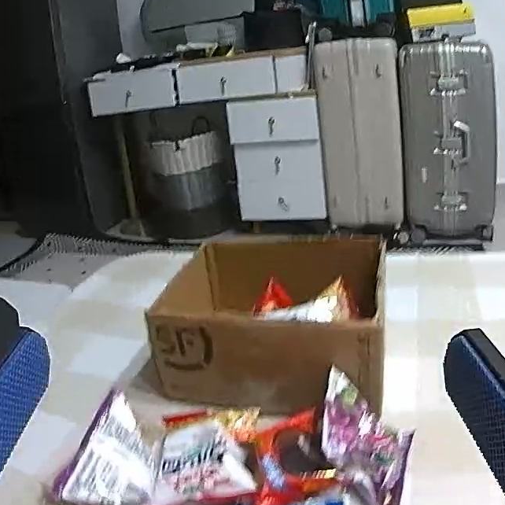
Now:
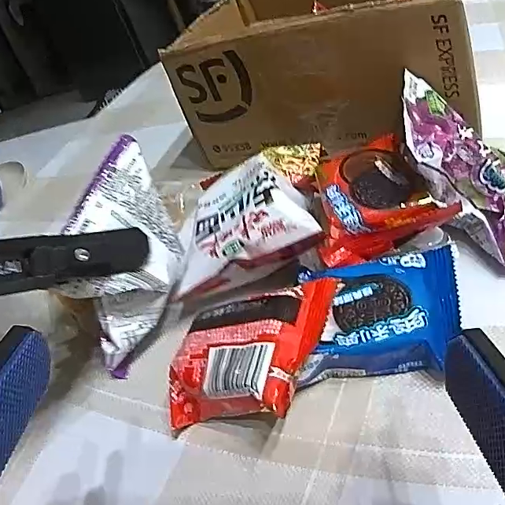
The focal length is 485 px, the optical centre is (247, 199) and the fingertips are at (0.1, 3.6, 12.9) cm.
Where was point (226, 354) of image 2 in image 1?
out of view
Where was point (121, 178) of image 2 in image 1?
[115, 422]
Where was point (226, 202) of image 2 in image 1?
[186, 451]
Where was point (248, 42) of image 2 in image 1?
[216, 323]
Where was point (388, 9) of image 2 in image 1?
[326, 327]
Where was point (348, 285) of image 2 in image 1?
out of view
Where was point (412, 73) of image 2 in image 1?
[336, 369]
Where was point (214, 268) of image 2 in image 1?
[177, 499]
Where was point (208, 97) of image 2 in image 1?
[176, 352]
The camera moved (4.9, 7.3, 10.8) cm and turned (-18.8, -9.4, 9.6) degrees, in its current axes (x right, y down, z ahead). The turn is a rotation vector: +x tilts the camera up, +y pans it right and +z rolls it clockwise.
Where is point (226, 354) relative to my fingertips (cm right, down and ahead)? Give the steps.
Match in image 1: out of view, so can't triangulate
Depth by eye ≈ 19.7 cm
Right of the camera ≈ -0.9 cm
Down from the camera ≈ 6.5 cm
From the fingertips = (right, down, depth) − fingertips = (-0.9, 6.5, 19.7) − (0.1, 3.6, 12.9) = (-1.0, 2.9, 6.8) cm
Between the fingers? no
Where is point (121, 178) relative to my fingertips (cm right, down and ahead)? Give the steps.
Match in image 1: (115, 422)
Lens distortion: significant, but it mostly cancels in the depth
With the camera's turn undone = (115, 422) rotated by (18.8, 9.4, -9.6) degrees = (228, 256)
Shift in x = 228 − 121 = 107 px
Pixels from centre = 228 − 247 = -19 px
Depth = (focal length × move right − pixels from centre × move ahead) ÷ shift = (485 × 4.9 − (-19) × 10.8) ÷ 107 = (2376.5 − (-205.2)) ÷ 107 = 2581.7 ÷ 107 = 24.1 cm
Right of the camera ≈ -6.4 cm
Down from the camera ≈ -1.1 cm
From the fingertips = (right, down, depth) − fingertips = (-6.4, -1.1, 24.1) − (0.1, 3.6, 12.9) = (-6.5, -4.7, 11.2) cm
Between the fingers? no
